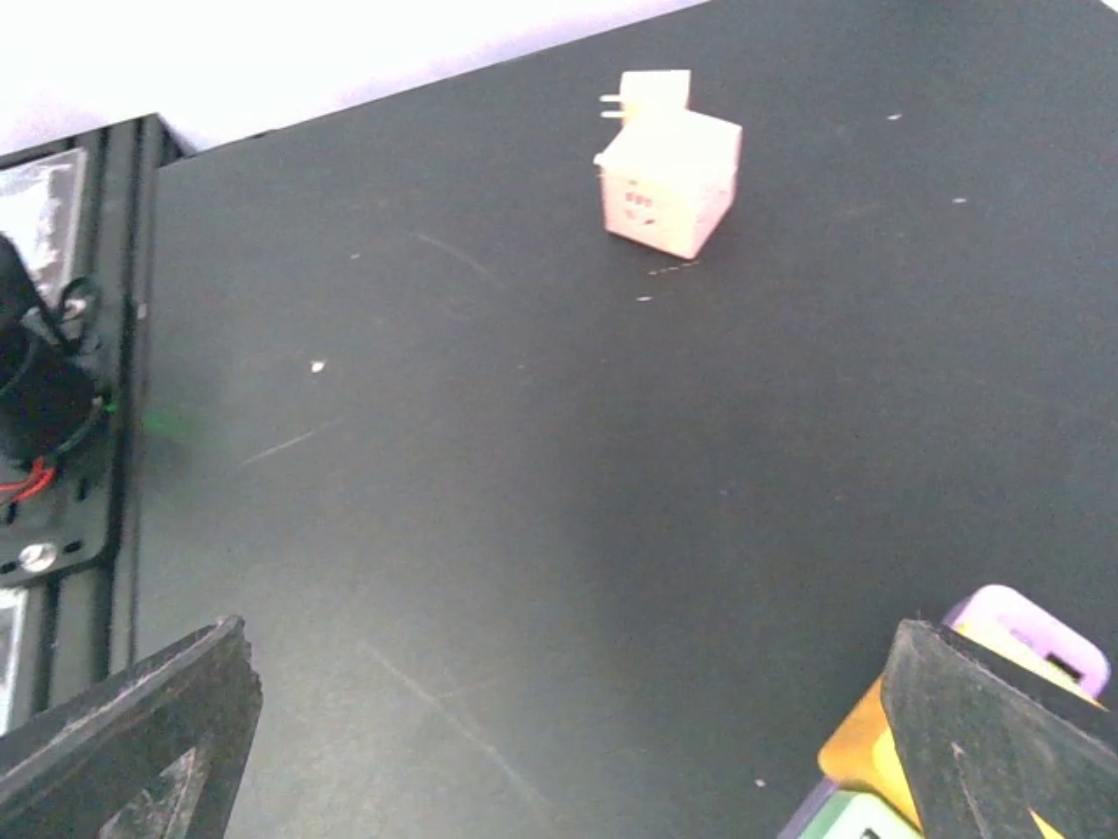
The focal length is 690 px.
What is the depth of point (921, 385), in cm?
35.3
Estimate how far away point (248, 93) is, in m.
0.579
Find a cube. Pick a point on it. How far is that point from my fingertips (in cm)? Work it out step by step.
Where the fingertips would meet: pixel (571, 659), depth ≈ 9.6 cm
Cube: pixel (669, 165), depth ≈ 37.6 cm
Forward = object depth - fingertip depth = 37.6 - 9.6 = 28.0 cm
Right of the fingertips ≈ 6.2 cm
Down from the fingertips ≈ -17.5 cm
Straight-line distance = √(forward² + right² + down²) = √(28.0² + 6.2² + (-17.5)²) = 33.6 cm
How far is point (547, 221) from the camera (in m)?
0.450
